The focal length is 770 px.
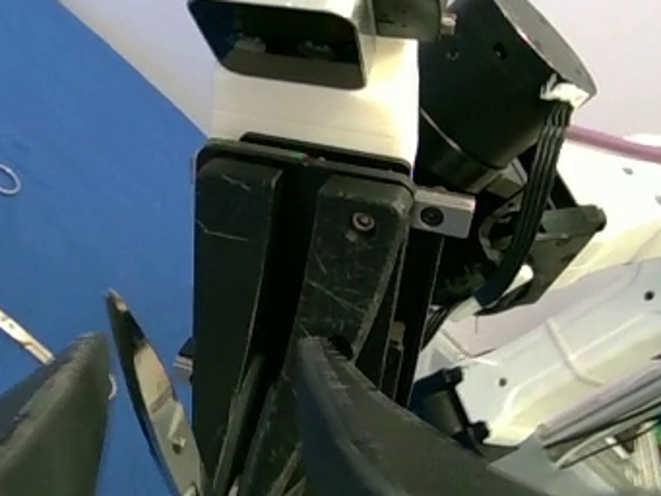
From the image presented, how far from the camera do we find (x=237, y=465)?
0.20m

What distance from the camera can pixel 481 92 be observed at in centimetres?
26.1

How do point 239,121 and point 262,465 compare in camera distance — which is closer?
point 262,465

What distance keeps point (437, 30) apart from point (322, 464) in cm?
12.0

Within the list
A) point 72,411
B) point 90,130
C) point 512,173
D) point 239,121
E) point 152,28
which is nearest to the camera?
point 72,411

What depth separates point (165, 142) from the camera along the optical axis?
78.9cm

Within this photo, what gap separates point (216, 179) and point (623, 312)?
1.353 feet

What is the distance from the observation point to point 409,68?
0.668 ft

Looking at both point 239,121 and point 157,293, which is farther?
point 157,293

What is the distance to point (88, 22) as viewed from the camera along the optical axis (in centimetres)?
85.7

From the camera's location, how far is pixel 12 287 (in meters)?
0.54

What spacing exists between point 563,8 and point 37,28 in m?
0.51

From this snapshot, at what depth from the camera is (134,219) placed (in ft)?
2.23

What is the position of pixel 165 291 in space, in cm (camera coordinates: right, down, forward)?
(-14.4, 3.8, 65.4)

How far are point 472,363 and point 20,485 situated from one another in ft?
1.82

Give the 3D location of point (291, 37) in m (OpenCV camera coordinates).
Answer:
(-0.010, -0.051, 0.185)

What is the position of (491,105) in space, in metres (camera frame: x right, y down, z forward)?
(0.052, -0.047, 0.262)

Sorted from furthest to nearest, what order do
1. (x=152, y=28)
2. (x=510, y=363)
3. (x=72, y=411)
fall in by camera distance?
(x=152, y=28) > (x=510, y=363) > (x=72, y=411)

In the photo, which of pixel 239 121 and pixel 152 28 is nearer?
pixel 239 121

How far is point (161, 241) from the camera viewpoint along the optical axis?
0.69m

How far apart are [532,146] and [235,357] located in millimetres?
150

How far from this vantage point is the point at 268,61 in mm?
198

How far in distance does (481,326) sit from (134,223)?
1.502 feet
